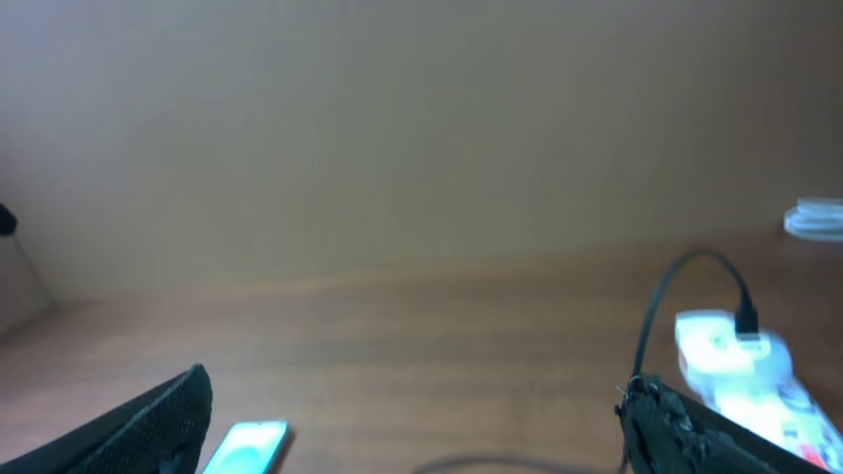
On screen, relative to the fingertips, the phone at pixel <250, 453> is lower.
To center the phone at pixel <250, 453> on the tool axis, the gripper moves 159 mm to the left and 283 mm down.
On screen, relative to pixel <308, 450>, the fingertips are higher.
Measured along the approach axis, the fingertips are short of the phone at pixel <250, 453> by 206 mm.
